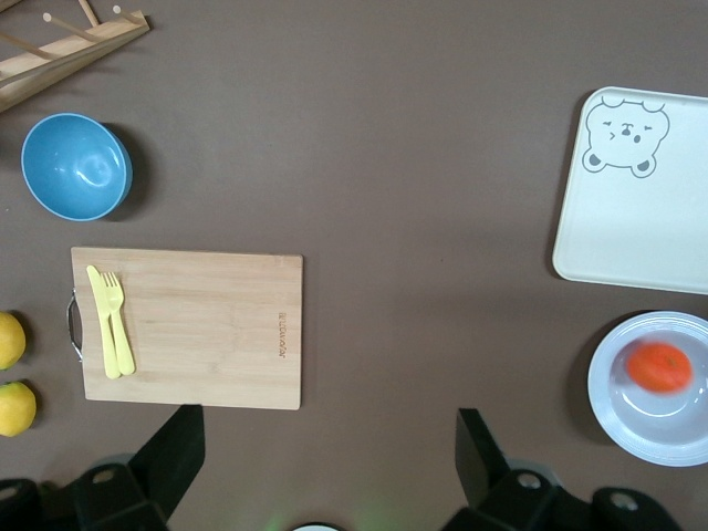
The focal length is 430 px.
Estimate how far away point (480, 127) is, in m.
0.59
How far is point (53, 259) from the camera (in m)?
0.62
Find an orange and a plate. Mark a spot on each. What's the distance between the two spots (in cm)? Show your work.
Orange: at (657, 365), depth ~ 61.4 cm
Plate: at (662, 428), depth ~ 66.5 cm
Gap in the image plane ~ 11.8 cm
Depth gap = 66.5 - 61.4 = 5.1 cm
Distance = sqrt(gap in the image plane**2 + depth gap**2) = sqrt(11.8**2 + 5.1**2) = 12.9 cm
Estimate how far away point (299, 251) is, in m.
0.62
